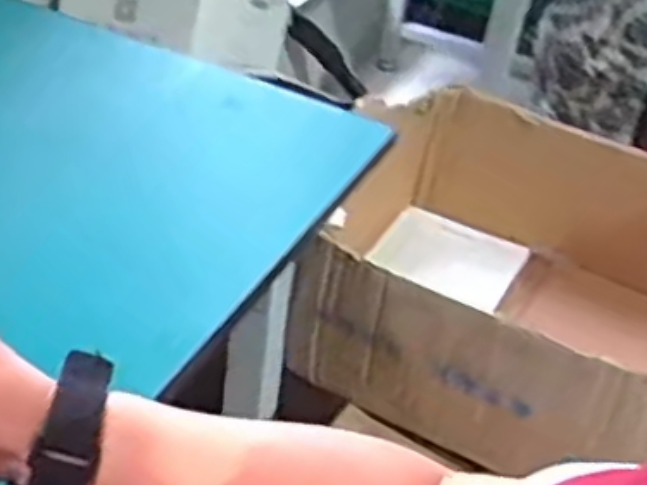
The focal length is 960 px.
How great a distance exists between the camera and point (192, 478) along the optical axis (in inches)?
15.79

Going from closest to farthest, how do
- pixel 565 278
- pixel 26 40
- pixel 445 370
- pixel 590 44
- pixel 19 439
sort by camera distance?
1. pixel 19 439
2. pixel 445 370
3. pixel 26 40
4. pixel 565 278
5. pixel 590 44

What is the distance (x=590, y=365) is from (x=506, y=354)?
6.2 cm

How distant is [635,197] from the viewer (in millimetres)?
942

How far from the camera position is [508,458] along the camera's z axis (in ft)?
2.607

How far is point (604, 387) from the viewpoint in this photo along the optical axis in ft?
2.338

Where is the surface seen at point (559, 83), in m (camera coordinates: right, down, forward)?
(0.404, -0.272, 1.667)

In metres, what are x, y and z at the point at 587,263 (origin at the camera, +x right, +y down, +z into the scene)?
(0.274, 0.022, 1.012)

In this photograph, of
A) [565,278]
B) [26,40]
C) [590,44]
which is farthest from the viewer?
[590,44]

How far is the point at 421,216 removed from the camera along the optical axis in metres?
1.064

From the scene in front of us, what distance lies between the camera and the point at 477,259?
103.0 cm

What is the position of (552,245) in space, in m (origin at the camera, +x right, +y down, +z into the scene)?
(0.240, 0.004, 1.019)

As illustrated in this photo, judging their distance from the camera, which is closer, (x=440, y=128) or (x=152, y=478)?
(x=152, y=478)

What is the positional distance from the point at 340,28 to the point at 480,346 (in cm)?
138.8

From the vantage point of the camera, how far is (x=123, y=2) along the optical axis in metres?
1.212

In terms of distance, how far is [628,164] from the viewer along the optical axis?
0.926 meters

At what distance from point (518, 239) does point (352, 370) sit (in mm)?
303

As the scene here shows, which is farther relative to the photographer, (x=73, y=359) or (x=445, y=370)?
(x=445, y=370)

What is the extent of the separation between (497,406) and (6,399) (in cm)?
47.0

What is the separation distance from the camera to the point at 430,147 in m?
0.956

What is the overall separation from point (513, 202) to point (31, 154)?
1.591 ft

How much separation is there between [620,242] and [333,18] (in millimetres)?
1143

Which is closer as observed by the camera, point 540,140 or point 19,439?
point 19,439
